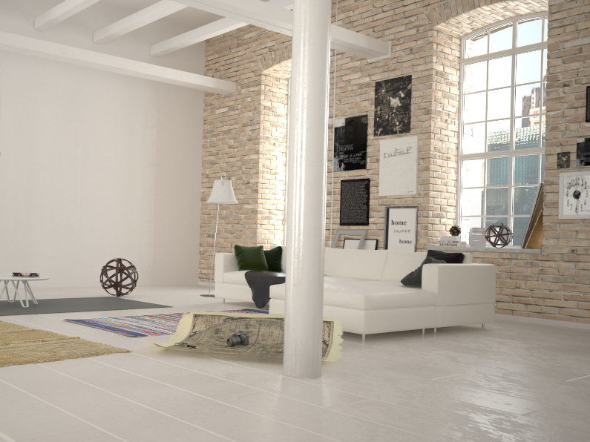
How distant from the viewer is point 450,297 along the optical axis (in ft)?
22.0

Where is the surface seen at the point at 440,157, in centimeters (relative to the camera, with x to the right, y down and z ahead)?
(189, -84, 932)

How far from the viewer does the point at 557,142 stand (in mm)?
8080

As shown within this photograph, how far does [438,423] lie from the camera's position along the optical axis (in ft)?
10.8

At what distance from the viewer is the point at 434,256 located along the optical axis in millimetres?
7393

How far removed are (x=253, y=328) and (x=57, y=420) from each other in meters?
2.80

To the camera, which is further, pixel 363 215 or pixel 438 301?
pixel 363 215

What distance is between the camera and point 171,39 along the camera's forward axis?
11.1 m

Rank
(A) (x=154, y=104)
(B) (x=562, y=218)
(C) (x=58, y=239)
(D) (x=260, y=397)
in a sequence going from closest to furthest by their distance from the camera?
1. (D) (x=260, y=397)
2. (B) (x=562, y=218)
3. (C) (x=58, y=239)
4. (A) (x=154, y=104)

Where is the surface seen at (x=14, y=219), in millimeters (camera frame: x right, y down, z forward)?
(-4302, -25, 9673)

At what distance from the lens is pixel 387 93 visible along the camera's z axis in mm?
9634

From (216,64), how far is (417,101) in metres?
4.42

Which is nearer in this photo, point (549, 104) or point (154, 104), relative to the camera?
point (549, 104)

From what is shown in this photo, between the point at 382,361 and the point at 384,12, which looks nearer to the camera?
the point at 382,361

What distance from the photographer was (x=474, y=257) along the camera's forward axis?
8682mm

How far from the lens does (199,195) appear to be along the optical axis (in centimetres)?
1237

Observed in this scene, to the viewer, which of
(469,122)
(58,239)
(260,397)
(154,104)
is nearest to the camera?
(260,397)

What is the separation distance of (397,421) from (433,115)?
6512mm

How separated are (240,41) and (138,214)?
3561 mm

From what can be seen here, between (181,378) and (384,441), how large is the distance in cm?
144

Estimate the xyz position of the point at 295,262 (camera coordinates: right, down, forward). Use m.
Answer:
(0.00, 0.26, 4.17)

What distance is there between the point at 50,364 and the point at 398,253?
4.71 meters

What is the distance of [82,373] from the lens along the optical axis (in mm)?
3863
